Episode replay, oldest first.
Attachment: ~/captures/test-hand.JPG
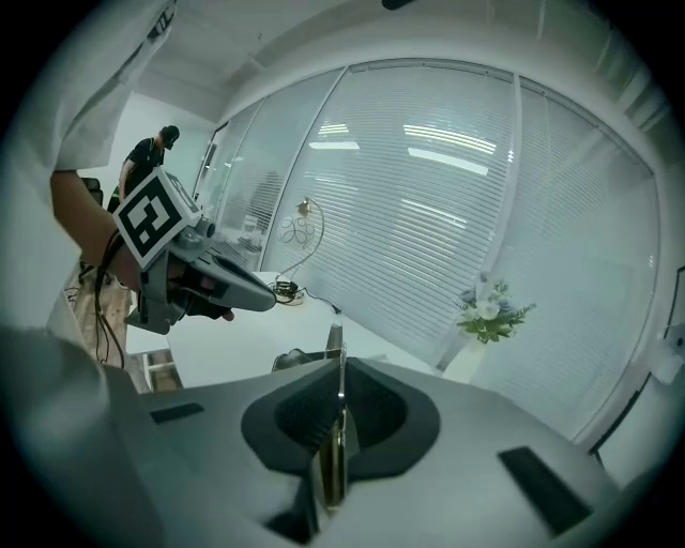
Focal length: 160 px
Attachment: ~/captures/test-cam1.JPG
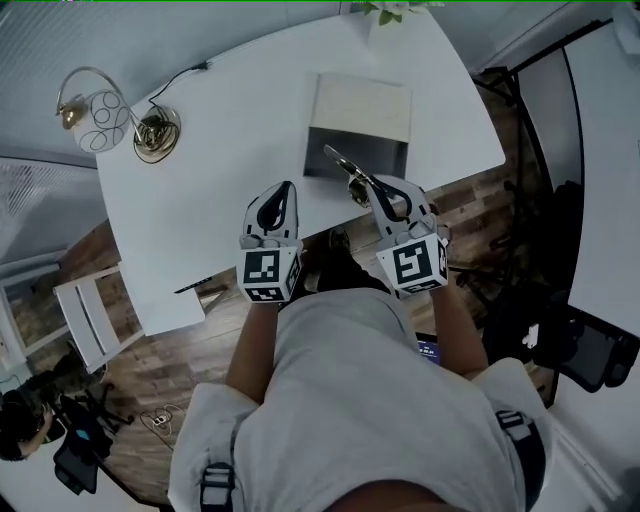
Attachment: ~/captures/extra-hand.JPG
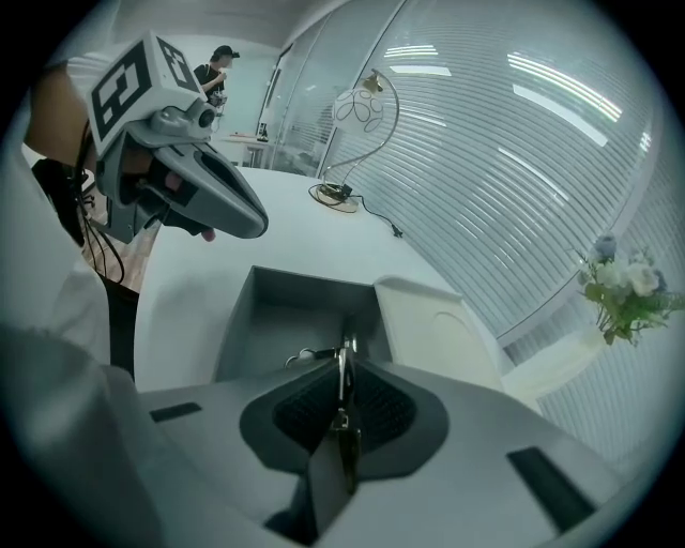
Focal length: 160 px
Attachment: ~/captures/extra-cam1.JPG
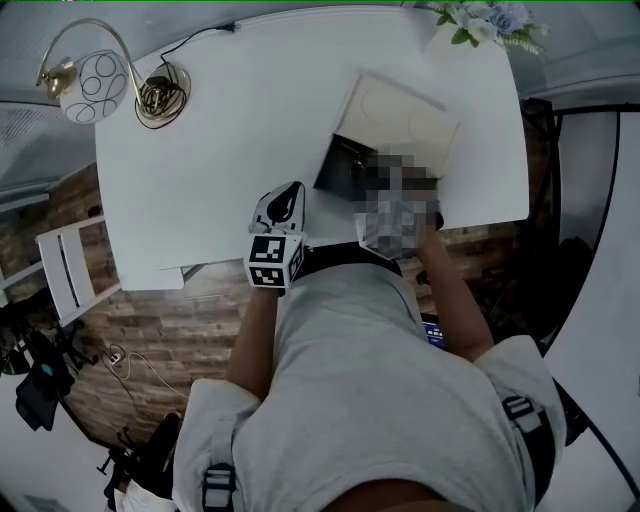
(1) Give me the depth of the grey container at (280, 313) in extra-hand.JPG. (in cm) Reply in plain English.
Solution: The grey container at (280, 313) in extra-hand.JPG lies at roughly 17.9 centimeters from the camera.
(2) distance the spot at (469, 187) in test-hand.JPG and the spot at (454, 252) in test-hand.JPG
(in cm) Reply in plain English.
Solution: The spot at (454, 252) in test-hand.JPG lies at a distance from the spot at (469, 187) in test-hand.JPG of about 25.5 centimeters.
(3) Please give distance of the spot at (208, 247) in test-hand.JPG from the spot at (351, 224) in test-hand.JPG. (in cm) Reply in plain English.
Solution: The estimated distance from the spot at (351, 224) in test-hand.JPG to the spot at (208, 247) in test-hand.JPG is 60.6 centimeters.
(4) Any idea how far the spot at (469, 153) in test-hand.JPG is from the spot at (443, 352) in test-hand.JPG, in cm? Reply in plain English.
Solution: Straight-line distance, the spot at (469, 153) in test-hand.JPG to the spot at (443, 352) in test-hand.JPG: 77.8 centimeters.
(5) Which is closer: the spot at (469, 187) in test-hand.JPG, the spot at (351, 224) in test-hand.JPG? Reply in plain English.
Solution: Of the two, the spot at (469, 187) in test-hand.JPG and the spot at (351, 224) in test-hand.JPG, the one nearest the camera is the spot at (469, 187) in test-hand.JPG.
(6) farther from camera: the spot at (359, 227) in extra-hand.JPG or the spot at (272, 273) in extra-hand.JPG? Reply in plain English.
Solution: In terms of distance to the camera, between the spot at (359, 227) in extra-hand.JPG and the spot at (272, 273) in extra-hand.JPG the larger belongs to the spot at (359, 227) in extra-hand.JPG.
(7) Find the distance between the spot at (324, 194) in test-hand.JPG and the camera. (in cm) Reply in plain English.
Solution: The camera is separated from the spot at (324, 194) in test-hand.JPG by 77.5 centimeters.
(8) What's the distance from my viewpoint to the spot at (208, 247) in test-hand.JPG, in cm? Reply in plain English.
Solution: The spot at (208, 247) in test-hand.JPG sits 17.0 centimeters from the camera.
